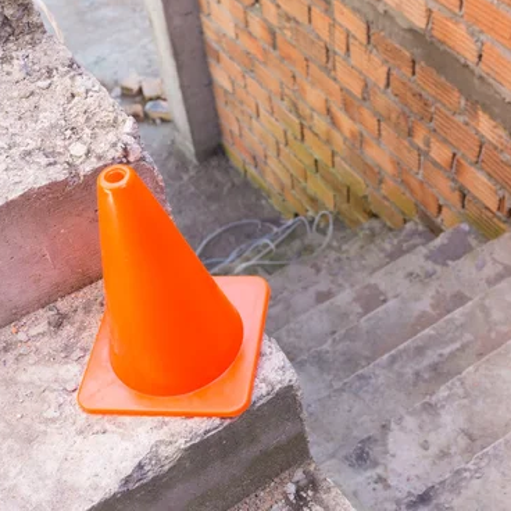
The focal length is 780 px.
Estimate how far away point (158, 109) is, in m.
5.36
